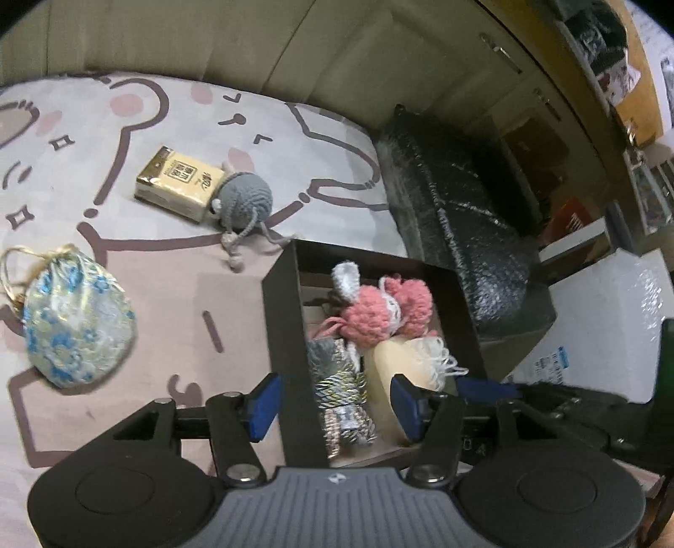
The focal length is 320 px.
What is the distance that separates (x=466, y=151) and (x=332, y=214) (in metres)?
0.275

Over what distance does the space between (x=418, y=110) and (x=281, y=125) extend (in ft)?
0.645

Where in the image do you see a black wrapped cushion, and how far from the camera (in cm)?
(464,219), 38.7 cm

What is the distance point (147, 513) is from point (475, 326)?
0.335 metres

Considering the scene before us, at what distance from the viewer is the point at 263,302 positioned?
26.3 cm

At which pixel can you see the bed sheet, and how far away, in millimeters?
(169, 287), 228 millimeters

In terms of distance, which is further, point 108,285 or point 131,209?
point 131,209

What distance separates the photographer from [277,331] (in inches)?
9.37

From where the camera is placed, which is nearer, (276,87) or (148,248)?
(148,248)

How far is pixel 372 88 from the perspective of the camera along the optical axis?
1.113 feet

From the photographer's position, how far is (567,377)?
34.2 centimetres

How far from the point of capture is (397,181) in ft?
1.413

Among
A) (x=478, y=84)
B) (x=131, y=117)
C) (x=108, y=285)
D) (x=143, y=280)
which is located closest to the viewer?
(x=108, y=285)

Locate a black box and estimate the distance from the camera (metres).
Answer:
(282, 337), 0.231 metres

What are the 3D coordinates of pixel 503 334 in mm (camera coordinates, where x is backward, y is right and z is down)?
(-332, 208, 38)

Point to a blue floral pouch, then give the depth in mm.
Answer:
(76, 325), 150 mm

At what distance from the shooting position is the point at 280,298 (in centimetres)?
23.8

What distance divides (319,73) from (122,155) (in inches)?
10.22

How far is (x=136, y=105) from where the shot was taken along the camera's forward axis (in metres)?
0.268

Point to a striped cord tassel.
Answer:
(341, 392)

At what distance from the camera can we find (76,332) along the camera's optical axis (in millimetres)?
150

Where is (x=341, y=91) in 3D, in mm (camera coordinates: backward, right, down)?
(-345, 14, -284)

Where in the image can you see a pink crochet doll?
[371, 312]
